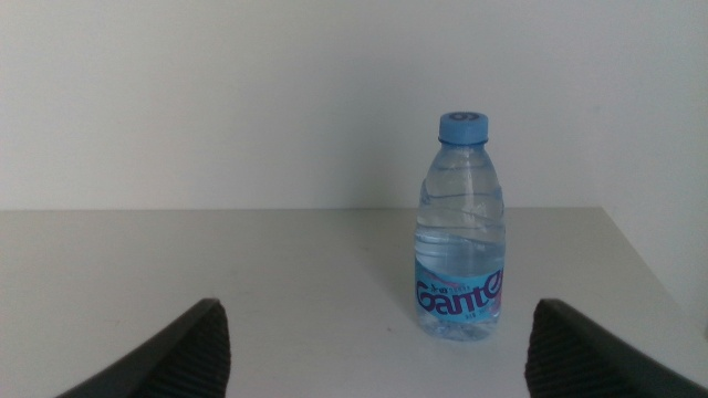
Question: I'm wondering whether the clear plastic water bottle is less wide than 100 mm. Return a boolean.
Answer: True

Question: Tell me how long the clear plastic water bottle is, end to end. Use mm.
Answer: 164 mm

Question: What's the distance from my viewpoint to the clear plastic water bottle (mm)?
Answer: 336 mm

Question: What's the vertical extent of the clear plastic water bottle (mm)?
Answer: 163 mm

